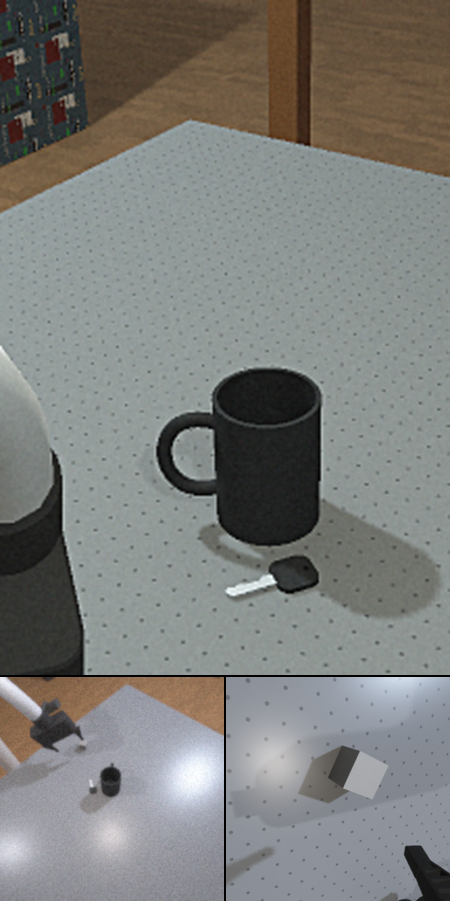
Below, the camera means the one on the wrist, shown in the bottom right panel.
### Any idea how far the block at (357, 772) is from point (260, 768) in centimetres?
6.5

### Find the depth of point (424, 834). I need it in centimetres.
24.1

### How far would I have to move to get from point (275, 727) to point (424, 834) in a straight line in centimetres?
19.2

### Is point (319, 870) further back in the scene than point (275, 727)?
yep

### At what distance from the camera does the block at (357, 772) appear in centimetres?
14.6

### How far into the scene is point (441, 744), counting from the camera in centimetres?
20.9

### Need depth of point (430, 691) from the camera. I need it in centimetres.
18.4

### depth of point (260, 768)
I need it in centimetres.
14.5

